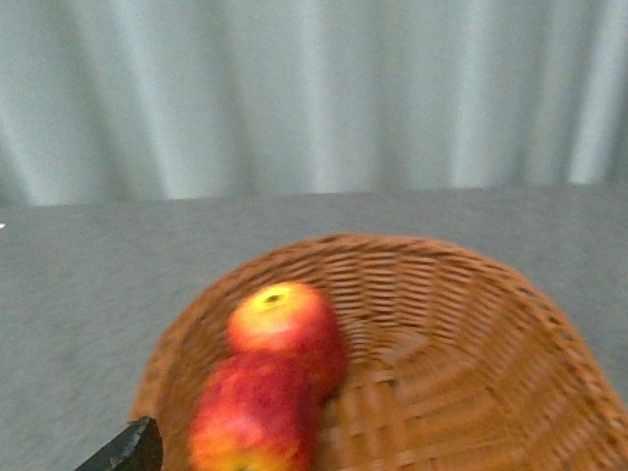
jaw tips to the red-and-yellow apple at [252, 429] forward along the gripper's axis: 10.8 cm
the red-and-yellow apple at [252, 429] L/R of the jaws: left
